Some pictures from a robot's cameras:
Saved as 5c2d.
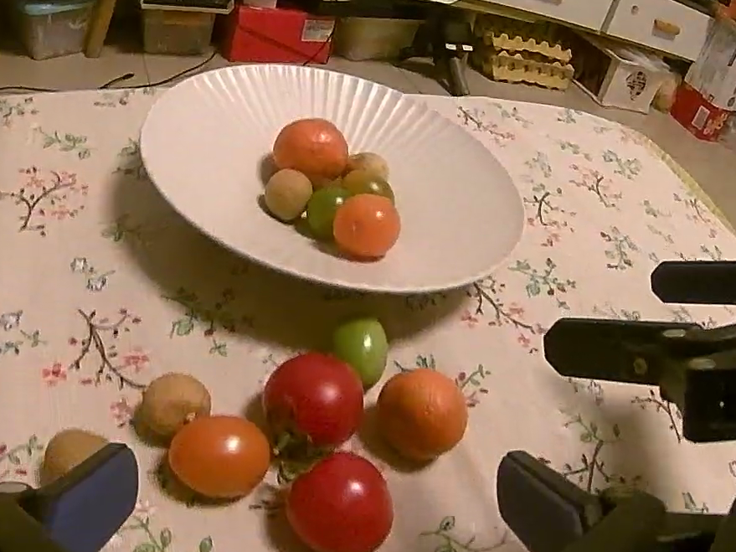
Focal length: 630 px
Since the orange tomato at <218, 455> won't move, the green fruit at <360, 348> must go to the left in the image to meet it.
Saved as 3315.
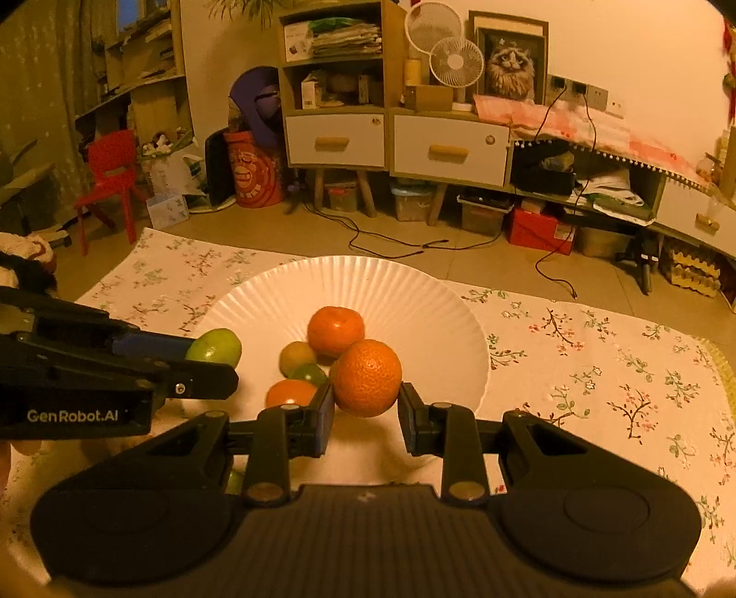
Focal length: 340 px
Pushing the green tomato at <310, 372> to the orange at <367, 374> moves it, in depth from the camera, closer
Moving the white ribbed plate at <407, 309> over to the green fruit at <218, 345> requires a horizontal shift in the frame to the left.
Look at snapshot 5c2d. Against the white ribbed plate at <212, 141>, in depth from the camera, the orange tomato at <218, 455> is closer.
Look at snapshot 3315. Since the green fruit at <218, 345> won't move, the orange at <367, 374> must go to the left in the image to meet it.
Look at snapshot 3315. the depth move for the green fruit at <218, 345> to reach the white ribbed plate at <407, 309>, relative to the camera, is farther
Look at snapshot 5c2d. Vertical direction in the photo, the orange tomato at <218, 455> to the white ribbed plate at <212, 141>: up.
